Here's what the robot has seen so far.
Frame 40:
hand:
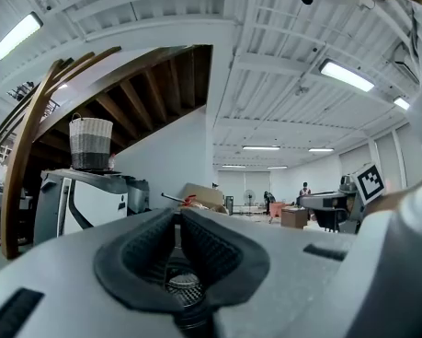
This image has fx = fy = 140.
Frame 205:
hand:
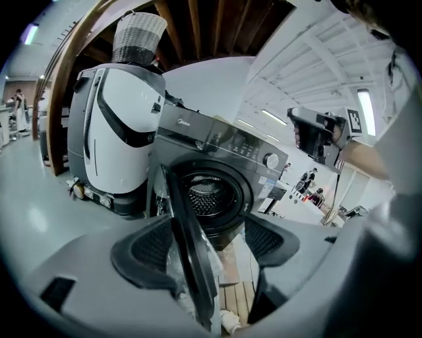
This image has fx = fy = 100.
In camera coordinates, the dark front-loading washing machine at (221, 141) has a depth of 363 mm.
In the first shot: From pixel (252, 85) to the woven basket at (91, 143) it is 2370 mm.
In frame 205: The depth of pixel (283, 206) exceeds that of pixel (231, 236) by 1552 mm.
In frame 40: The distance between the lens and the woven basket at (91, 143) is 821 mm.
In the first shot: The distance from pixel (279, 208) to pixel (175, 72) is 6318 mm.
